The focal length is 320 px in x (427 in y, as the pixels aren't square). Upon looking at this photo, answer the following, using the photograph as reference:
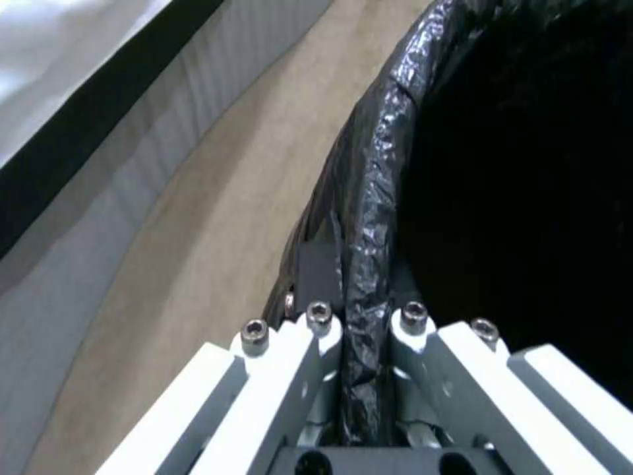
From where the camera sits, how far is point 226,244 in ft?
1.835

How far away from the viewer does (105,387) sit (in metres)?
0.442

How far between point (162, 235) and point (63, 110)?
278 millimetres

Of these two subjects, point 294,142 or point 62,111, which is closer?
point 62,111

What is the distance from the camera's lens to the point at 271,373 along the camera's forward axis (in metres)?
0.076

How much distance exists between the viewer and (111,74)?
0.350m

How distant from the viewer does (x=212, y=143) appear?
67.5 cm

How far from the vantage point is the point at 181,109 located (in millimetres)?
593

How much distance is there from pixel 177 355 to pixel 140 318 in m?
0.082

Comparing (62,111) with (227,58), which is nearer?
(62,111)

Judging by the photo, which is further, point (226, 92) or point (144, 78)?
point (226, 92)

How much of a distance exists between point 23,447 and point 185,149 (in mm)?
422

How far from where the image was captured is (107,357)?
0.462 meters

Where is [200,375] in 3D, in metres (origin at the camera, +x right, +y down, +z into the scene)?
(-0.028, 0.025, 0.076)

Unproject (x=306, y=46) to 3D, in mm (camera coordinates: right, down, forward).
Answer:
(-27, -382, 856)

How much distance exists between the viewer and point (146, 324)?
48.7 cm

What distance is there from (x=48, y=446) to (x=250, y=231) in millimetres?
350
